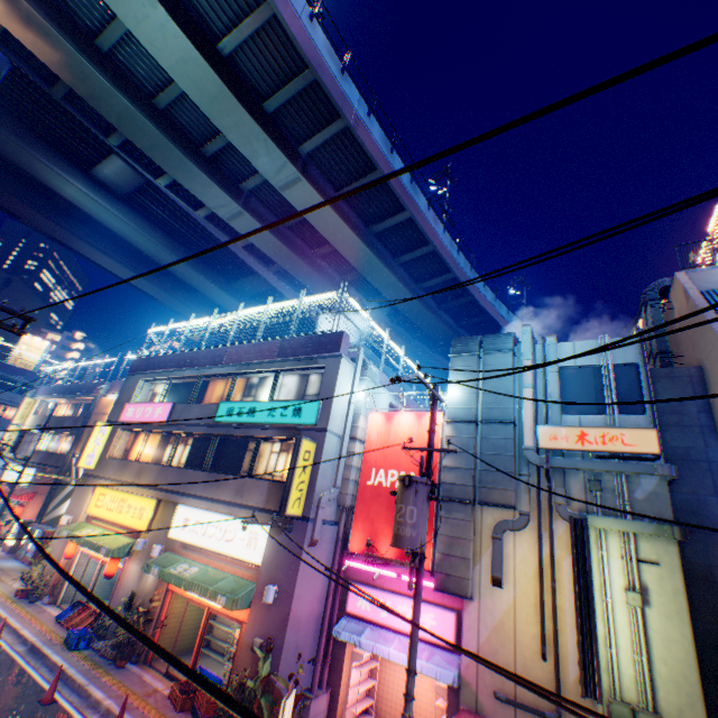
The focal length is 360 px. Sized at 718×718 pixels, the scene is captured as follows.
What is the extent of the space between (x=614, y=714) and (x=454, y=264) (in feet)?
84.3

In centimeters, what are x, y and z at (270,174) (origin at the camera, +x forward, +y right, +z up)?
(2067, -507, 1063)

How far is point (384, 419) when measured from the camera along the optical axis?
13828mm

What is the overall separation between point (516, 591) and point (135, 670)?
13.1 metres

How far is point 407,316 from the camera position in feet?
106

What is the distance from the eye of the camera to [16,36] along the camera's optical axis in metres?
16.1

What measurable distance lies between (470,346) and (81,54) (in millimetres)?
21861

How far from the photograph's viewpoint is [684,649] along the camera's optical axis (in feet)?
25.9

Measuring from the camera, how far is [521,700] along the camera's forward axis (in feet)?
28.9

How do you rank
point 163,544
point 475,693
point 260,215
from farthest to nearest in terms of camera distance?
point 260,215 > point 163,544 > point 475,693

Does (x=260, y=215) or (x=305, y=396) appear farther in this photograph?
(x=260, y=215)

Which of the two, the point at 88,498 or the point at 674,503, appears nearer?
the point at 674,503

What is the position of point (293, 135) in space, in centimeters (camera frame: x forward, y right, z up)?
(2002, -366, 1248)

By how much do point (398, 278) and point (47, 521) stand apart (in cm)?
3017

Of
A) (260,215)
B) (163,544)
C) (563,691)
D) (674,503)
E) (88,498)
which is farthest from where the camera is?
(260,215)

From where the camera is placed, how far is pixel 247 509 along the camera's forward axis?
13.2m

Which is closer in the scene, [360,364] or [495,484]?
[495,484]

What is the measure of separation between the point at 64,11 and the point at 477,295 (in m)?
29.6

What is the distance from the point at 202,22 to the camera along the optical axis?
1578 cm

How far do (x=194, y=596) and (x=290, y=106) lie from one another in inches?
886

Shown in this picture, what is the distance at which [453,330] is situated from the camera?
3431 centimetres

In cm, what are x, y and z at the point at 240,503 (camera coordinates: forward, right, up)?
(1354, -446, -544)

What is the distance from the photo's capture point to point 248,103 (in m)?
17.7
